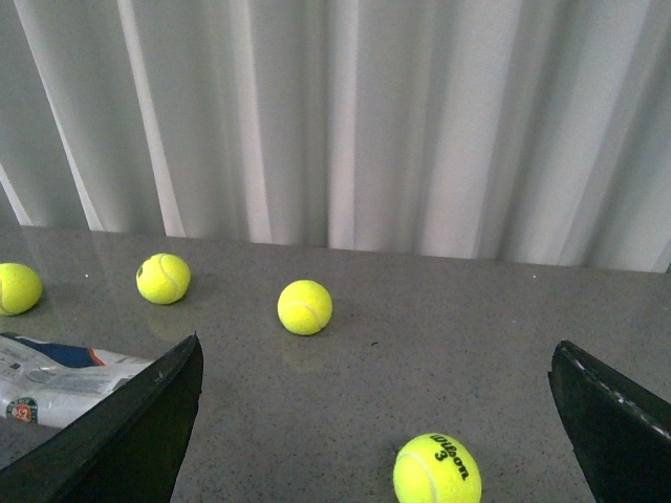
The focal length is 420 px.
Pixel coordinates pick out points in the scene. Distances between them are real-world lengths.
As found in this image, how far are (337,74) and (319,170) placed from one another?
15.1cm

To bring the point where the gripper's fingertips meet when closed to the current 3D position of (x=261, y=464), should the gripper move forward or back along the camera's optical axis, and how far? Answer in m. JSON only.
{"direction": "forward", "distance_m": 0.271}

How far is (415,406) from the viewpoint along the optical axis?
42.9cm

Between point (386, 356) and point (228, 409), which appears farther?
point (386, 356)

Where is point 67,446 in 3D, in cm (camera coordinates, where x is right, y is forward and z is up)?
(-4.2, 6.5, -3.0)

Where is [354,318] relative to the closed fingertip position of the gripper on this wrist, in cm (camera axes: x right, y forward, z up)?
(1.7, 45.2, -5.9)

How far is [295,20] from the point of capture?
0.556 meters

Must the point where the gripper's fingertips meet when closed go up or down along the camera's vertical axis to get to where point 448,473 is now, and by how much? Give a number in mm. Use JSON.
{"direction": "down", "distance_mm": 137}

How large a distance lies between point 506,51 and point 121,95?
561 mm

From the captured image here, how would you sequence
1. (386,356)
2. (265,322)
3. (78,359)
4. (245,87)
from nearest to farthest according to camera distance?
1. (78,359)
2. (386,356)
3. (265,322)
4. (245,87)

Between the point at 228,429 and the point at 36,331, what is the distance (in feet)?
1.002

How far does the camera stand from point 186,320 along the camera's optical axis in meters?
0.543

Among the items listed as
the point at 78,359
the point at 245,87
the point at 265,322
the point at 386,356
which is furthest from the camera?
the point at 245,87

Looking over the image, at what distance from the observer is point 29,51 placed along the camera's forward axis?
1.973 feet

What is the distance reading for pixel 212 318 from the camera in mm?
547

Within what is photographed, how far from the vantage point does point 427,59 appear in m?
0.567

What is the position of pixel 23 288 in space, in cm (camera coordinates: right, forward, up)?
(-40.4, 53.5, -4.2)

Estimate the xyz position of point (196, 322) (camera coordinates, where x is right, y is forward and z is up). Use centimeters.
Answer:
(-18.0, 53.9, -8.5)

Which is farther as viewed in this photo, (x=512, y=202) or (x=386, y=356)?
(x=512, y=202)

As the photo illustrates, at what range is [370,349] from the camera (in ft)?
1.646

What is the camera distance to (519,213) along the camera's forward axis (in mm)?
683

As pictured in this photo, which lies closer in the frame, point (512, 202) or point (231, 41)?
point (231, 41)

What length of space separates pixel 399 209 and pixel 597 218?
314mm

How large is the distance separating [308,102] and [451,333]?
0.387 m

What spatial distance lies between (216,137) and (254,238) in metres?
0.179

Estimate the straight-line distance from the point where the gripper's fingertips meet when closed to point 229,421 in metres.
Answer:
0.358

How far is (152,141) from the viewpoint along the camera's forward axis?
2.088 feet
